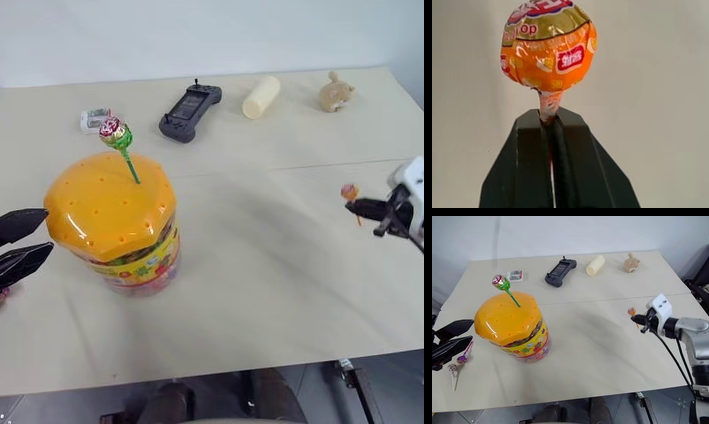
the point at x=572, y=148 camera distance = 7.3cm.
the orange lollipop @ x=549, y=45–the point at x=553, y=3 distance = 1.5cm.
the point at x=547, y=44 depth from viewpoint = 7.8cm.
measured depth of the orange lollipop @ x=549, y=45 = 7.8cm.
